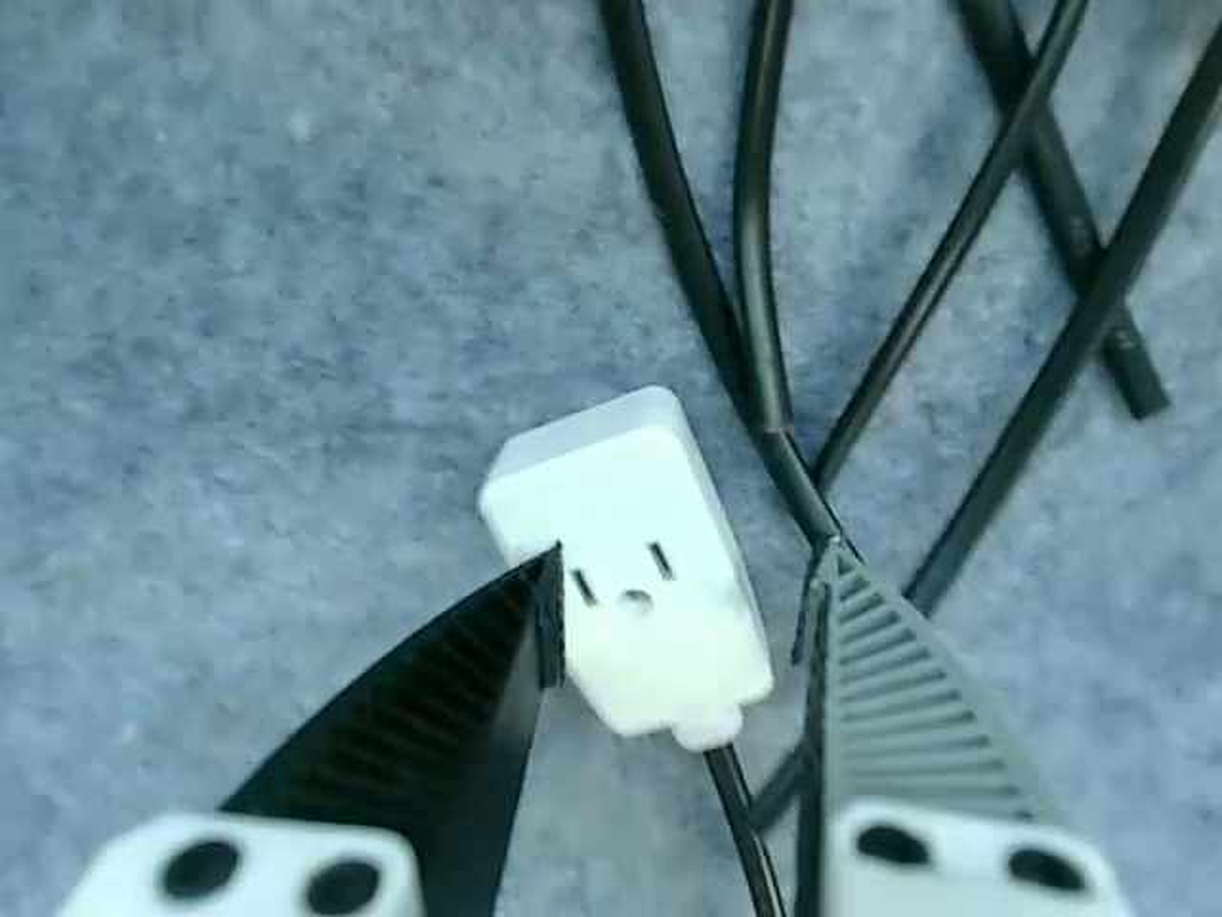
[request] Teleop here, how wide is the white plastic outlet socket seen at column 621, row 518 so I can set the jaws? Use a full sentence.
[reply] Width-wise, the white plastic outlet socket seen at column 621, row 518 comes in at 2.7 centimetres.
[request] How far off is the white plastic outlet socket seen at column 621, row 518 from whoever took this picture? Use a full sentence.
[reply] Seen from the camera, the white plastic outlet socket seen at column 621, row 518 lies at a depth of 12.2 centimetres.
